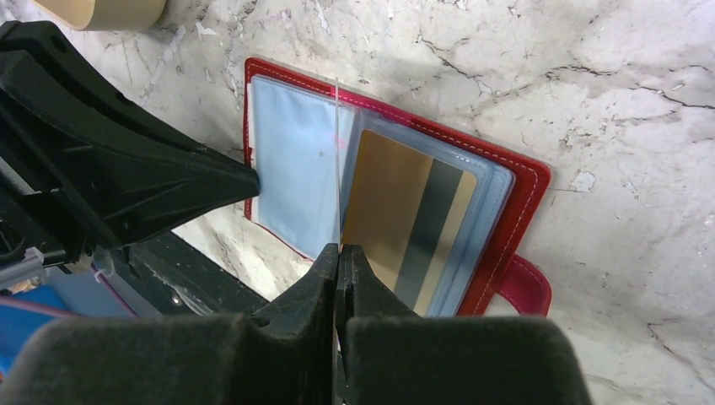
depth to the spot at pixel column 359, row 55 - 160 mm
depth to the spot at pixel column 100, row 196 - 177 mm
camera-to-spot at pixel column 71, row 239 distance - 175 mm
farthest of the spot at pixel column 513, row 29 and the spot at pixel column 95, row 28 - the spot at pixel column 95, row 28
distance from the spot at pixel column 359, row 55 to the spot at pixel column 686, row 292 - 151 mm
